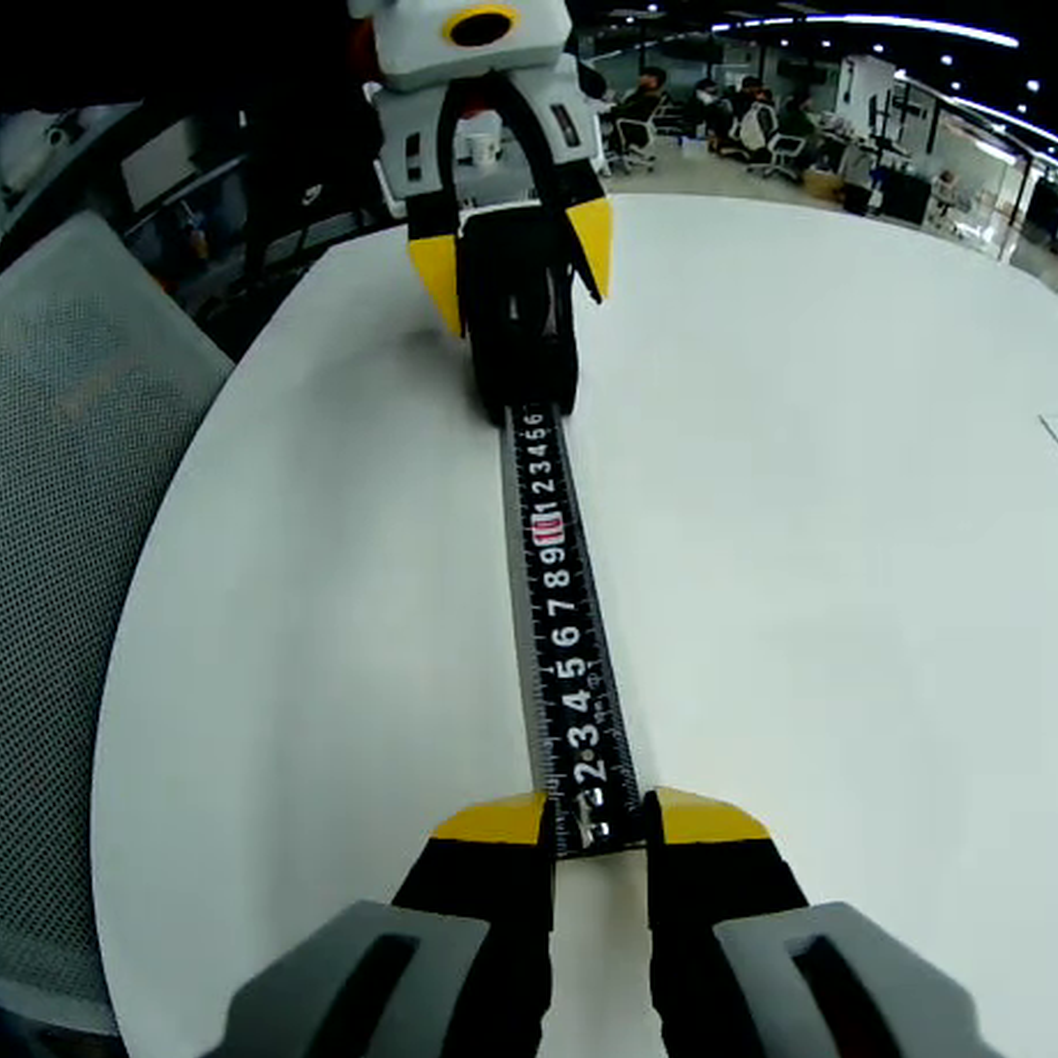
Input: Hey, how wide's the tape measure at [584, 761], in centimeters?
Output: about 2.4 cm
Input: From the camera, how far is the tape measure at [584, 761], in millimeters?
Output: about 121 mm
